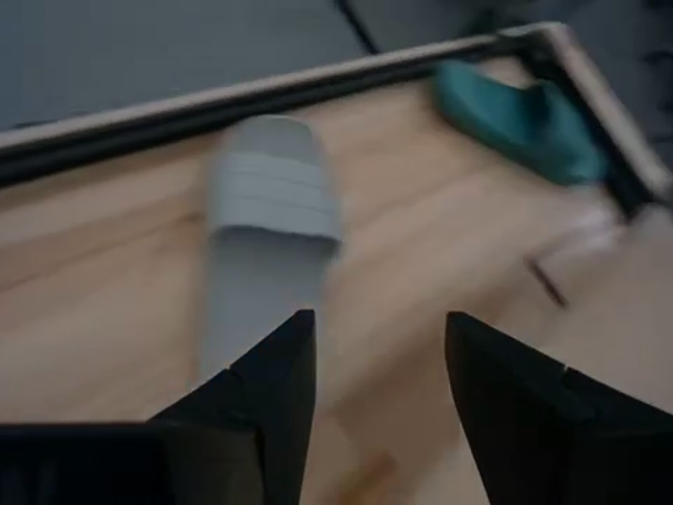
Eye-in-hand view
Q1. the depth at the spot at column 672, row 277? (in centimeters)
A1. 36.2 cm, roughly.

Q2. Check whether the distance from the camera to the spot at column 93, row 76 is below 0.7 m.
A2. No

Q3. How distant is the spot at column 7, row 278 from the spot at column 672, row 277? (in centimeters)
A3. approx 48.9 cm

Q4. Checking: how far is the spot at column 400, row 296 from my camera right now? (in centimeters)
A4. That's 42.1 cm.

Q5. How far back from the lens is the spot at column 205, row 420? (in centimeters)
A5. Estimated at 5.8 cm.

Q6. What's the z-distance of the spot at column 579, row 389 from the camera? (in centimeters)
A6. That's 6.6 cm.

